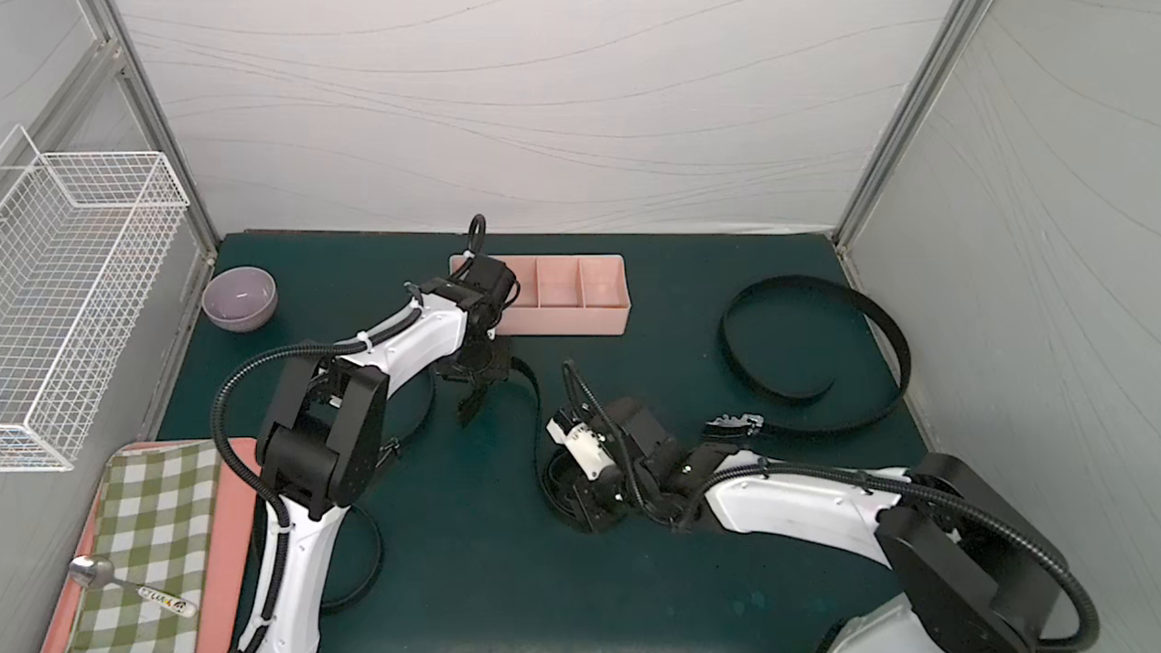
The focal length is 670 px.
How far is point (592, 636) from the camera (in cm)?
80.9
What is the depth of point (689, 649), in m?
0.80
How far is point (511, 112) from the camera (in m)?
1.07
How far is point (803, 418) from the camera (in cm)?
100.6
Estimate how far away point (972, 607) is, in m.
0.44
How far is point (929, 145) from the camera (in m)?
1.05
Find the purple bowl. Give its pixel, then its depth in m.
(240, 297), 1.102 m
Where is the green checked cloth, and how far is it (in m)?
(155, 513), 0.895 m
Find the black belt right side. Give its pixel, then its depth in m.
(741, 424), 0.956 m
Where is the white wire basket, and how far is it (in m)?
(4, 345), 0.694 m
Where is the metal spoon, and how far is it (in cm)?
(85, 571), 82.8 cm
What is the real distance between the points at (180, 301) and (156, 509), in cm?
41.4
